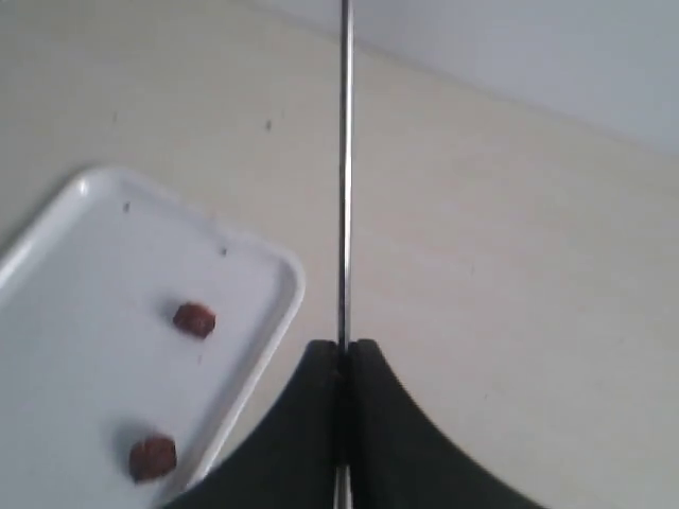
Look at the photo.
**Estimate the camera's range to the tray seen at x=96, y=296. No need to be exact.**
About 14 in from the camera.

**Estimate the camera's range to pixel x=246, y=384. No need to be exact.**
About 13 in from the camera.

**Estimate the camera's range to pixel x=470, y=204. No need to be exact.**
About 16 in from the camera.

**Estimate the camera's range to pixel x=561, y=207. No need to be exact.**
About 16 in from the camera.

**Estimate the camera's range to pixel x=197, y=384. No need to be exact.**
About 13 in from the camera.

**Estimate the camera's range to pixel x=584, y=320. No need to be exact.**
About 14 in from the camera.

